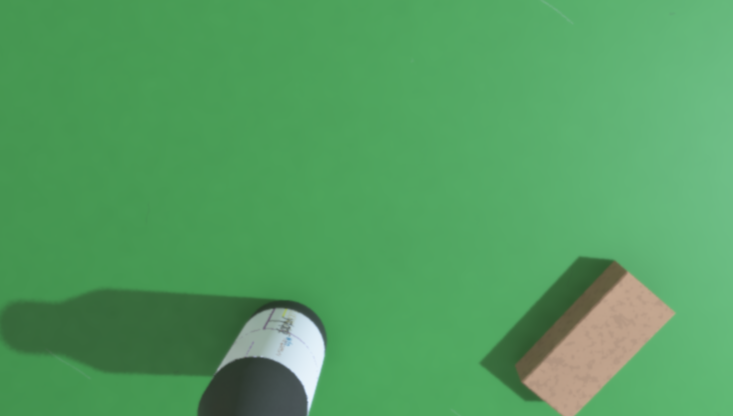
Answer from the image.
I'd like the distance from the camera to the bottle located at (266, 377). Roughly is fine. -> roughly 309 mm
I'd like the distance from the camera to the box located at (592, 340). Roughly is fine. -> roughly 374 mm
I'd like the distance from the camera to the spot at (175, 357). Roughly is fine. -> roughly 415 mm
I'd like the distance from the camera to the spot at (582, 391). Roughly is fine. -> roughly 380 mm
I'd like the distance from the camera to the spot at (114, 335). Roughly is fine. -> roughly 414 mm
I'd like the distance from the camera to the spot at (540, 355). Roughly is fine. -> roughly 384 mm
